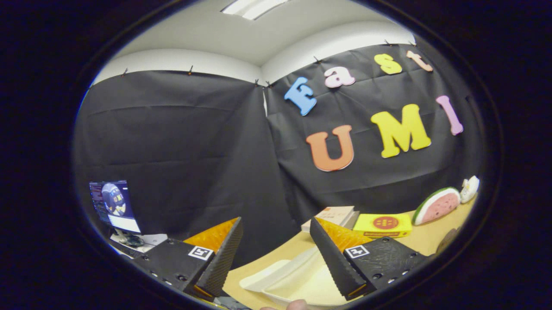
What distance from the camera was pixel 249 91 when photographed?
1.133m

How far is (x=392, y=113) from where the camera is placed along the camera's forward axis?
0.604m

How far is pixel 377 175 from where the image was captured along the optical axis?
2.255 feet

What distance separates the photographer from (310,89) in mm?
965

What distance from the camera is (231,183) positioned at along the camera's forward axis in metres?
0.878

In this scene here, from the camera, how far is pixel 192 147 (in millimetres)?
740

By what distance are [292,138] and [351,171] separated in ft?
1.751

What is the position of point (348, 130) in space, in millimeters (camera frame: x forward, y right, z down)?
(824, 449, -204)

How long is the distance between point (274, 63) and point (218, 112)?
1.350 meters

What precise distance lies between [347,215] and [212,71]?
194.9 cm

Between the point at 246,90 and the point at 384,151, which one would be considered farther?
the point at 246,90

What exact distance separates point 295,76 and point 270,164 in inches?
36.50

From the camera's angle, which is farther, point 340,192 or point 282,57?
point 282,57

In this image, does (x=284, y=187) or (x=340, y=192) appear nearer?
(x=340, y=192)

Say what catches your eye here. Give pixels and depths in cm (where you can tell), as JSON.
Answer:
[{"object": "watermelon-slice toy", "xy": [436, 205]}, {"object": "beige book", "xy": [334, 215], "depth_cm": 59.7}, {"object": "yellow box", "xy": [383, 225], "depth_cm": 37.8}, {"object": "monitor", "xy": [114, 205]}, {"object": "wooden table", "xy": [427, 239]}]

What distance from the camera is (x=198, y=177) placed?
2.460 ft

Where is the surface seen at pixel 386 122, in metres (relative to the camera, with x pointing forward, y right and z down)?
(0.644, 0.657, -0.250)

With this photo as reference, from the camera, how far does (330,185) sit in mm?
892
